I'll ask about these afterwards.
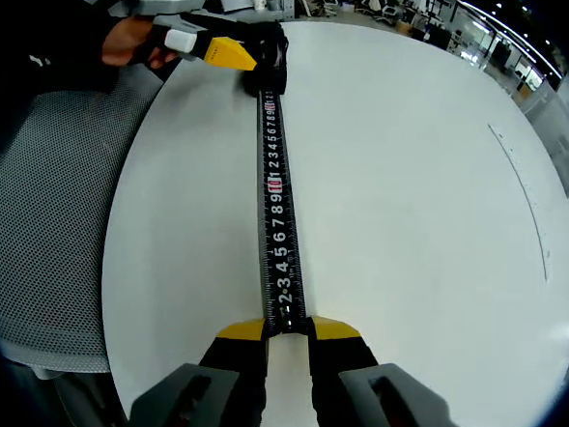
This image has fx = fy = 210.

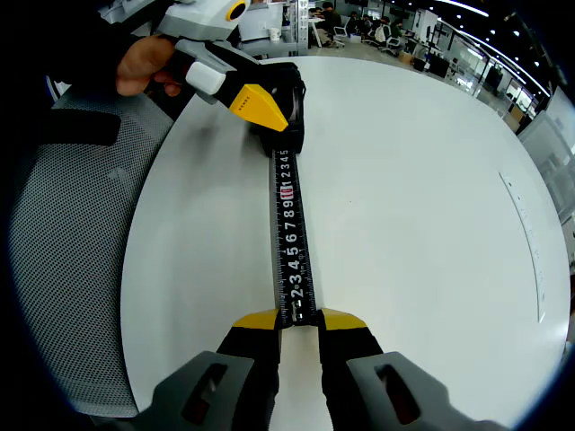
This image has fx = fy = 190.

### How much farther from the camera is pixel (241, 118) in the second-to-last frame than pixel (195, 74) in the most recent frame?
9.7cm.

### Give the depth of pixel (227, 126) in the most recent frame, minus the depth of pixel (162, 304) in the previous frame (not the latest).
9.3cm.

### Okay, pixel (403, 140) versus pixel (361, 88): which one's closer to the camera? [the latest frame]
Pixel (403, 140).

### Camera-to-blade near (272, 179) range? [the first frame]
14.8cm.

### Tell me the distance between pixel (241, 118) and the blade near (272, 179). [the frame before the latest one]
10.2cm.

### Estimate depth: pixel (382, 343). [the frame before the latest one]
11.3cm.

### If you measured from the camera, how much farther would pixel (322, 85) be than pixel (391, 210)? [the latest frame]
11.4cm.

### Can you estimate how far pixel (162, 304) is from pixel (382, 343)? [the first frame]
16.9cm.

